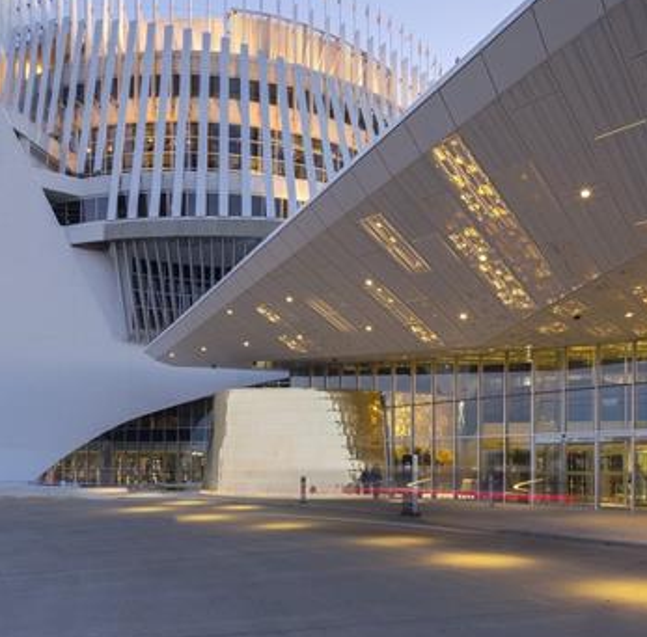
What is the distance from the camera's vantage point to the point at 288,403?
40.2 metres

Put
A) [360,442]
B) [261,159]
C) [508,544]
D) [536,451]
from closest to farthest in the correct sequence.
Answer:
1. [508,544]
2. [536,451]
3. [360,442]
4. [261,159]

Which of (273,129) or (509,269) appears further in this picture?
(273,129)

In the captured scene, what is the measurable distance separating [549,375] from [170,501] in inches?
543

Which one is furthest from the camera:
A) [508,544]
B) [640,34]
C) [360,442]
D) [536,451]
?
[360,442]

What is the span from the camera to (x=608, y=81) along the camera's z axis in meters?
12.9

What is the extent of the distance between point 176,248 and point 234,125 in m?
8.77

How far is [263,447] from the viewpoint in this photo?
40.1 metres

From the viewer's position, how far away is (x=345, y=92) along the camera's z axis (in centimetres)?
6289

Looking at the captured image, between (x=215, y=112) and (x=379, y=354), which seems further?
(x=215, y=112)

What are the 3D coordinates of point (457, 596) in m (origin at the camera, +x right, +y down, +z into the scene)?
(1.52, 3.15, 11.43)

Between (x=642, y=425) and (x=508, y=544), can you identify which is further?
(x=642, y=425)

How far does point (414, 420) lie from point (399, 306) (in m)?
13.0

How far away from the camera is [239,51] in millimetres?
59615

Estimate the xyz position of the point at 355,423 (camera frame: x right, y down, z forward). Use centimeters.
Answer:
(128, 424, 4033)

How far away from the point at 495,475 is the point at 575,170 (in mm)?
20417

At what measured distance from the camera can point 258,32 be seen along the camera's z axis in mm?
62405

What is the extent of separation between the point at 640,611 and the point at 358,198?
11.7m

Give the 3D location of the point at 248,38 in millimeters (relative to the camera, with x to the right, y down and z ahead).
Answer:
(-4810, -18083, 62579)

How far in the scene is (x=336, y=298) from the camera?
27.9 metres

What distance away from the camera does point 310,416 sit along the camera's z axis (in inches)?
1569

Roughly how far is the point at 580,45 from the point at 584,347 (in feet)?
63.5

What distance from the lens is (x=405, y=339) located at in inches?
1220
